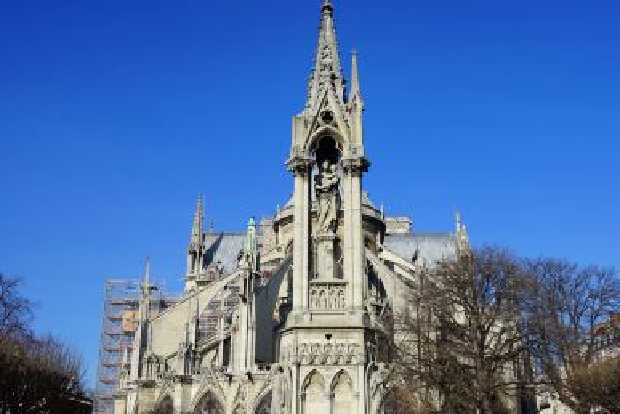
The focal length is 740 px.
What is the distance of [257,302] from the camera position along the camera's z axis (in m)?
50.1

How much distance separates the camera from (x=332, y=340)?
14.2m

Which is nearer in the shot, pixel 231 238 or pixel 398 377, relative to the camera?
pixel 398 377

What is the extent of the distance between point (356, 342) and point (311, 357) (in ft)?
2.97

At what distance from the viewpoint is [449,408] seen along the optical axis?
35.1 metres

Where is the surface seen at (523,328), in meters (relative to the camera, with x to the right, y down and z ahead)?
(10.81, 6.14, 36.96)

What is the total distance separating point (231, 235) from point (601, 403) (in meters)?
50.2

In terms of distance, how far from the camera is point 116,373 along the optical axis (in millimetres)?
70365

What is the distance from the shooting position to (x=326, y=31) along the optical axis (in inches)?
689

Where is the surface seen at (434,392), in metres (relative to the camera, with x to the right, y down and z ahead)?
(6.64, 9.83, 38.87)

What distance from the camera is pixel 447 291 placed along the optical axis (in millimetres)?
37216

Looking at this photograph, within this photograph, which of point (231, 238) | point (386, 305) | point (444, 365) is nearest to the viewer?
point (444, 365)

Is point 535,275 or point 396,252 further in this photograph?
point 396,252

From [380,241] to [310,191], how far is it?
1820 inches

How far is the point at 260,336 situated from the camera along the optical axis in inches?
1928

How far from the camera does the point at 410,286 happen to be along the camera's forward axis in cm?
4625

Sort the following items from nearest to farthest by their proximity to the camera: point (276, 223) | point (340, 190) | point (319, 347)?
point (319, 347), point (340, 190), point (276, 223)

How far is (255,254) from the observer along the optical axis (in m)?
50.9

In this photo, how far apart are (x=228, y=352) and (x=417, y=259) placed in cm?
2275

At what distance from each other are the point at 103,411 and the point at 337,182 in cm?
5438

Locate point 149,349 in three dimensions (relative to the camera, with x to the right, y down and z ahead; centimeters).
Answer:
(-1096, 973, 5089)

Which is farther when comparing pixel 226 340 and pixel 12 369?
pixel 226 340

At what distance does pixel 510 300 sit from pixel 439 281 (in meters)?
3.98
